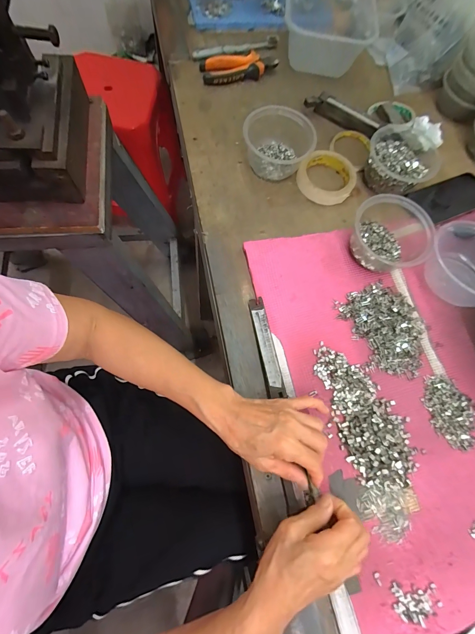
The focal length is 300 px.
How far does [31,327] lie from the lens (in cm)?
27.3

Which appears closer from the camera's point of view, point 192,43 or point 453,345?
point 453,345

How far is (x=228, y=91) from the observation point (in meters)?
0.56

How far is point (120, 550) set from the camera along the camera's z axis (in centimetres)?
45.7

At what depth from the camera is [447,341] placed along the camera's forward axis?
0.44 metres

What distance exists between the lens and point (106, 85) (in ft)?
2.75

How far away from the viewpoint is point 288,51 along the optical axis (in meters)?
0.58

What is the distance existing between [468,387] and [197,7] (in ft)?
2.74

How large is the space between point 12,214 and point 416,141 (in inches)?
27.51

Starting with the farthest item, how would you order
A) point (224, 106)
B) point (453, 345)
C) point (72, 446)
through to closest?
1. point (224, 106)
2. point (453, 345)
3. point (72, 446)

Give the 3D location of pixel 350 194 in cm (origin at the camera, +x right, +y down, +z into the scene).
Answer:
(19.5, -21.0, 51.9)

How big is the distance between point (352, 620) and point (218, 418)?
0.860ft

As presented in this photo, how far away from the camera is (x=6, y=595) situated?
231mm

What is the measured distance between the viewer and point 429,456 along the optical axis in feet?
1.27

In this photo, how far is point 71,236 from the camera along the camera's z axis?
511 millimetres

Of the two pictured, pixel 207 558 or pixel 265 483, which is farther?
pixel 207 558

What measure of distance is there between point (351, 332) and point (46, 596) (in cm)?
45.5

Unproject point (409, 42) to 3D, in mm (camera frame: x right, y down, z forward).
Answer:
(339, -538, 601)

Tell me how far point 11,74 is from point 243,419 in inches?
21.27

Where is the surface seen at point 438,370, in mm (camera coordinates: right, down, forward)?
(285, 76, 426)

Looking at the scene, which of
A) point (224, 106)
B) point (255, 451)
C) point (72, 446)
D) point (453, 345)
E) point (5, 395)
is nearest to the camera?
point (5, 395)

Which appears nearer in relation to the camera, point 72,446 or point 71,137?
point 72,446

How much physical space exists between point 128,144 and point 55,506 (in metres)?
0.93
